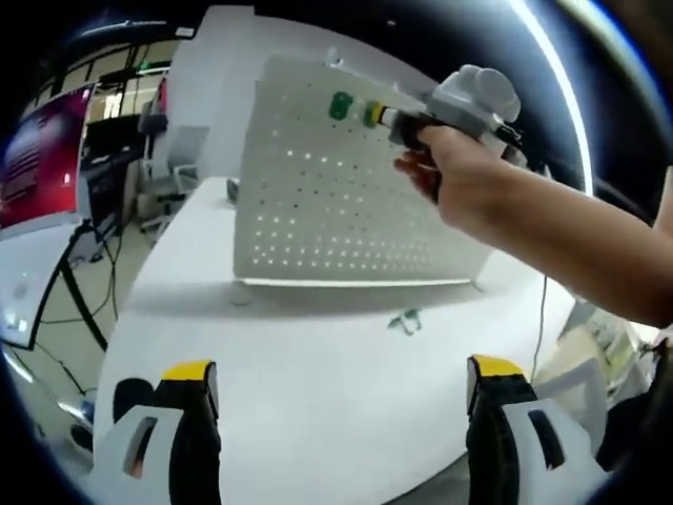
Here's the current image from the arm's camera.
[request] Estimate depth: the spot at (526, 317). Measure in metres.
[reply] About 0.543 metres
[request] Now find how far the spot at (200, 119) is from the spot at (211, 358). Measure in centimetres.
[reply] About 259.9 centimetres
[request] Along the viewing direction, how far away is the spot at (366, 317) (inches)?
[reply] About 15.3 inches
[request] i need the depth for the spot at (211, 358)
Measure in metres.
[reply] About 0.232 metres
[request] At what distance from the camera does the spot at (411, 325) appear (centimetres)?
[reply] About 39.8 centimetres
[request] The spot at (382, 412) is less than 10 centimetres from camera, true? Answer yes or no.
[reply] No
